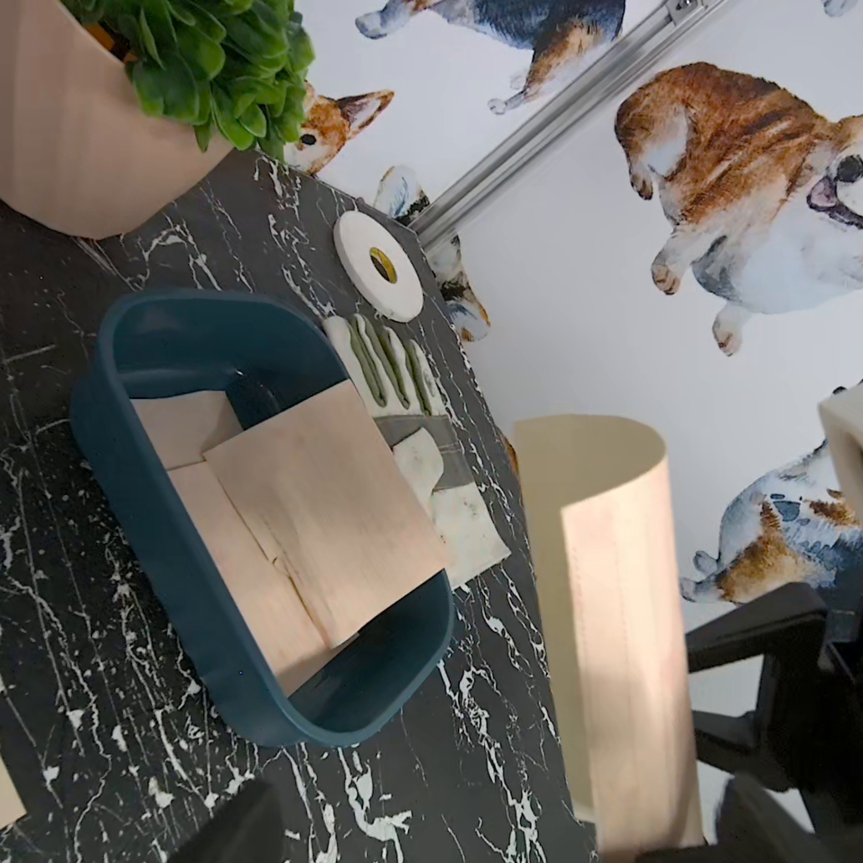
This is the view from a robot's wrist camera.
### Which way to the storage box near 135,488 from the tool tip, left or right?
left

### If the end effector travels 12 centimetres straight along where it's pointed, does it stop short of the storage box near 135,488?
yes

